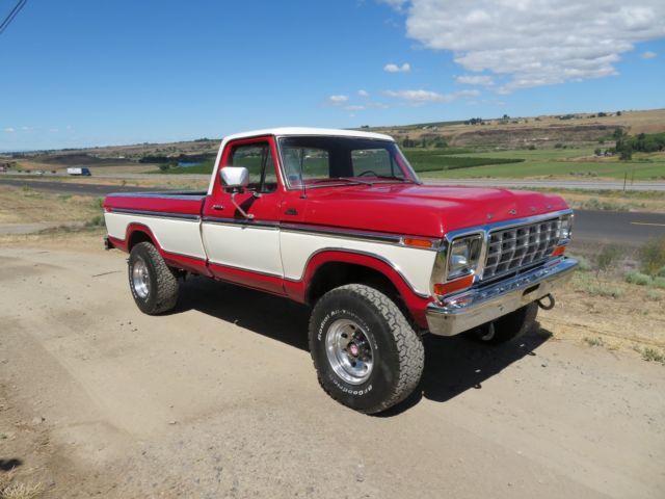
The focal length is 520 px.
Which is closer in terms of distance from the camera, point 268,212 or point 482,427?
point 482,427

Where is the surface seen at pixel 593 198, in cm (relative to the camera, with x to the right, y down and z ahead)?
(1339, -263, 2645)

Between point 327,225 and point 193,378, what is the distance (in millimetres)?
1834

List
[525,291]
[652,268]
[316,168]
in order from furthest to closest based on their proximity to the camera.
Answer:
[652,268] > [316,168] > [525,291]

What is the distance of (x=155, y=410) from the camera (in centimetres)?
389

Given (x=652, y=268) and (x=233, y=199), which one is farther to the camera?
(x=652, y=268)

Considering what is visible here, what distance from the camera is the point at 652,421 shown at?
3.60 m

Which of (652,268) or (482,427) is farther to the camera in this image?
(652,268)

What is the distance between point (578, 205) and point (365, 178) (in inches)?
833

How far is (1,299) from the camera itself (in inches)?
281

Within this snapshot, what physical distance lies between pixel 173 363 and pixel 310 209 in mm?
2053

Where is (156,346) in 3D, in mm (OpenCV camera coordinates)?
(-1791, 988, 5250)

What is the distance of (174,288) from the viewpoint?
611 cm

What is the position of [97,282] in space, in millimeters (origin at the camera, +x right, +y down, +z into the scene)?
(-3639, 506, 7984)

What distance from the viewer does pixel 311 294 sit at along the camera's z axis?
4.27 meters

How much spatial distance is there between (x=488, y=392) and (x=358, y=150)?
2.56 metres

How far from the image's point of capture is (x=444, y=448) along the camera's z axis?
3307mm

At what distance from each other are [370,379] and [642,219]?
57.9 feet

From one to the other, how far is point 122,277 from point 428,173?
1847 inches

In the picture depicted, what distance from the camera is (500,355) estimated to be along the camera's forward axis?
190 inches

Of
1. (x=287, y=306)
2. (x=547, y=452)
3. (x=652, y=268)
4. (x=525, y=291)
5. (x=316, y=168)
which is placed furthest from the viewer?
(x=652, y=268)

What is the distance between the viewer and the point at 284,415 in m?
3.77

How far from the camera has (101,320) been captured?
611cm
